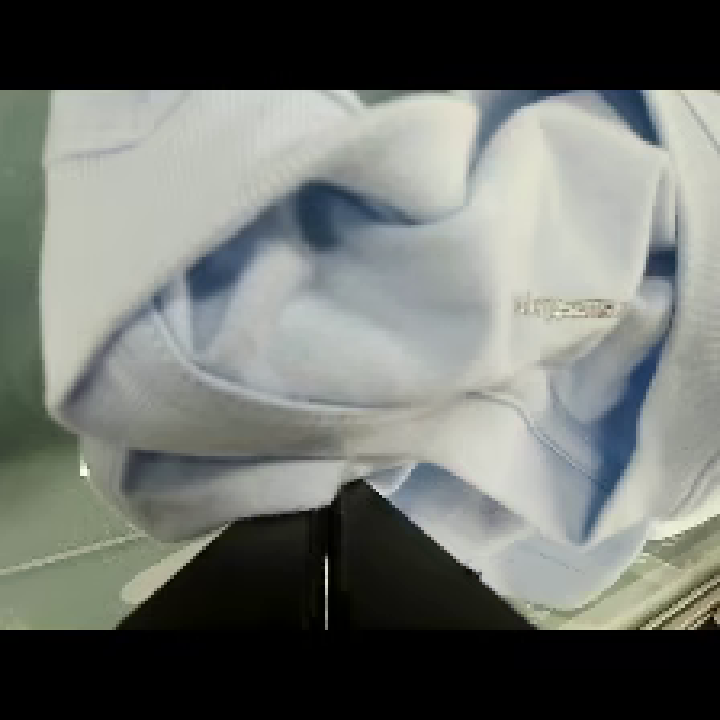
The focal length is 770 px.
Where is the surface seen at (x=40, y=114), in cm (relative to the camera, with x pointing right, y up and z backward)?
(-4.5, 3.9, -11.7)

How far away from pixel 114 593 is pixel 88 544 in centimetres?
1.8

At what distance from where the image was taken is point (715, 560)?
52.2cm

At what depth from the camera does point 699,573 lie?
510mm

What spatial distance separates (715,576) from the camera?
0.542m

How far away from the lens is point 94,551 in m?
0.167

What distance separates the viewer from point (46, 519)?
0.507ft

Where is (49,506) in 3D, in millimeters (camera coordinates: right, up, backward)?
(-57, -27, -154)

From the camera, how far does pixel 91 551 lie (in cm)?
16.6

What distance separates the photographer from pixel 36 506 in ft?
0.497

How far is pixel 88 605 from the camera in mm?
173

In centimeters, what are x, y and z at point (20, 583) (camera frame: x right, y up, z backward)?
(-6.4, -4.3, -15.8)

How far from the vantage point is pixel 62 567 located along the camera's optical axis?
16.3 centimetres
